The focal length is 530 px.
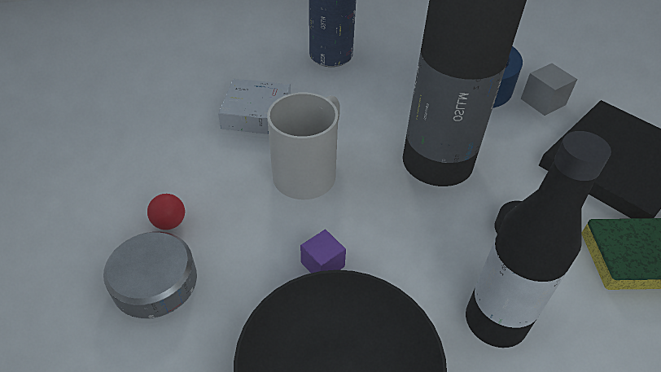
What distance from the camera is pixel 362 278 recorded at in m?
0.501

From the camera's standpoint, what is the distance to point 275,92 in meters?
0.709

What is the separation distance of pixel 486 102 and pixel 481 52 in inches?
2.71

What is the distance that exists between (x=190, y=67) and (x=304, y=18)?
217mm

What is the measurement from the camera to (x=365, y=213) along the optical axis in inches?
23.91

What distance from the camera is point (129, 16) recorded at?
88.3 cm

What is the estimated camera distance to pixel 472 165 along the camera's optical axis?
2.084 feet

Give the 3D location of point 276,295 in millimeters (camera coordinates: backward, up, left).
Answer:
(-486, -101, 50)

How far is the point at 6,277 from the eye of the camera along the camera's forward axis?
0.539 metres

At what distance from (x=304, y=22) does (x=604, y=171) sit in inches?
20.03

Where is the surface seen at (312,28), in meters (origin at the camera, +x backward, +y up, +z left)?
(-0.762, 0.225, 0.026)

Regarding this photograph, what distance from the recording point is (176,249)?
52.6cm

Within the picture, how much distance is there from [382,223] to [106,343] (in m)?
0.307

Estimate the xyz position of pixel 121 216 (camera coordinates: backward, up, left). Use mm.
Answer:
(-596, -35, 236)

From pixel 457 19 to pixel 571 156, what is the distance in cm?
19.5

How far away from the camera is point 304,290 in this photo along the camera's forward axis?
1.642 feet

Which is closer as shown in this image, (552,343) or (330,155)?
(552,343)

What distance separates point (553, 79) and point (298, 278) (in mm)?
454

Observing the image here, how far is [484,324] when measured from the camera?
48.7cm
